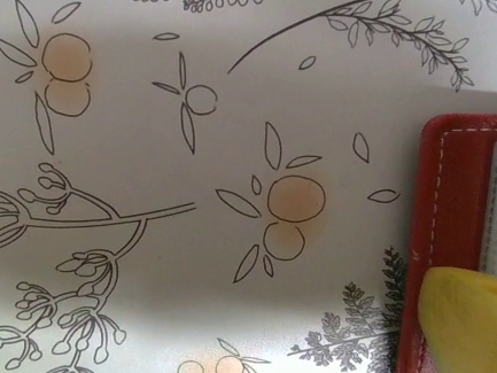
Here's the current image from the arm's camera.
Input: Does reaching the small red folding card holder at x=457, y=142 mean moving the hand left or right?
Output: right
